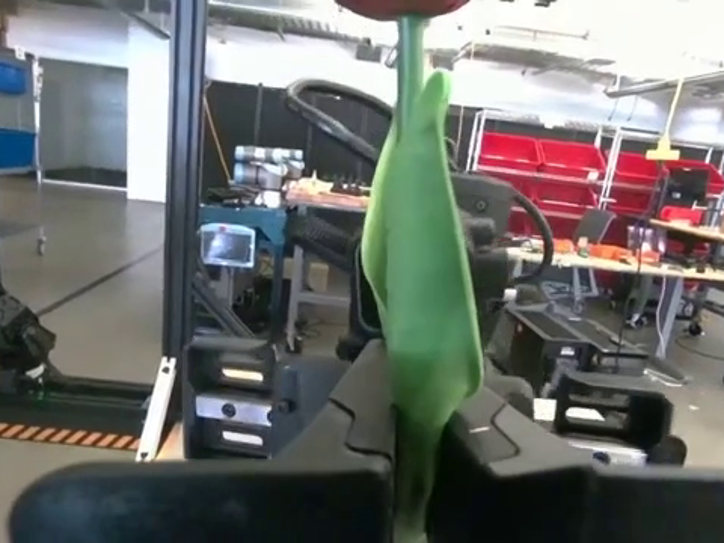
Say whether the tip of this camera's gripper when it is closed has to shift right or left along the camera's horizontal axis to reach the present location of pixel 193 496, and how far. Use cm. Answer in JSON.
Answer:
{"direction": "left", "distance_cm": 2.1}

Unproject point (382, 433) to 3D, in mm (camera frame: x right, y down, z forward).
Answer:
(3, 22, 65)

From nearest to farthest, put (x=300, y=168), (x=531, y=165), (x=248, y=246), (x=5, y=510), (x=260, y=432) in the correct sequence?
(x=260, y=432)
(x=5, y=510)
(x=248, y=246)
(x=300, y=168)
(x=531, y=165)

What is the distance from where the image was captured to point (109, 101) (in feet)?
14.680

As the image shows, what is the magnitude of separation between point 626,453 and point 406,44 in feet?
0.566

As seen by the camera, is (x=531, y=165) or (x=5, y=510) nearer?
(x=5, y=510)

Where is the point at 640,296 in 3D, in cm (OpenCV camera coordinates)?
(216.4, 19.4, 380.7)

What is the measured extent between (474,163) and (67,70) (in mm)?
3760

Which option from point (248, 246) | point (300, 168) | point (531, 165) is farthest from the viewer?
point (531, 165)

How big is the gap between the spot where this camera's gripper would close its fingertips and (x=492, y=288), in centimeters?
11.4

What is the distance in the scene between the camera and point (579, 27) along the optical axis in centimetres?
444.6

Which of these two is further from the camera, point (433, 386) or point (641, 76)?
point (641, 76)

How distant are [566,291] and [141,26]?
433.6 centimetres

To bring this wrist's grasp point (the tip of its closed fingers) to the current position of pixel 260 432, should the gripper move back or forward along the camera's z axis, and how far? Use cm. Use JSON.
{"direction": "forward", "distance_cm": 9.6}

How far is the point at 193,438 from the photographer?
0.696 ft

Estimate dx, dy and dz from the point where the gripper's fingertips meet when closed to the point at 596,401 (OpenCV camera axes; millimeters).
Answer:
(79, 30, 74)

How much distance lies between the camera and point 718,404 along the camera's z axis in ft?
9.658

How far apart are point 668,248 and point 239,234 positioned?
300.3 centimetres

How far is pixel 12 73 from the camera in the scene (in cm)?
340.4

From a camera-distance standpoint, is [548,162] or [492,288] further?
[548,162]

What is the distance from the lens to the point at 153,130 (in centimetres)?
458.7

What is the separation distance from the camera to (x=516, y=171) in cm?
412.8

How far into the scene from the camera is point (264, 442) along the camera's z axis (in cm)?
20.5

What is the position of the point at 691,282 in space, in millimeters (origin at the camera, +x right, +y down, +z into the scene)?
(2518, 87, 3738)

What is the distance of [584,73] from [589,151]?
3.304 feet

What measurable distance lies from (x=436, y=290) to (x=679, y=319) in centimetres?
495.5

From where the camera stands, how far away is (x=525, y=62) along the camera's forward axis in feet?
15.079
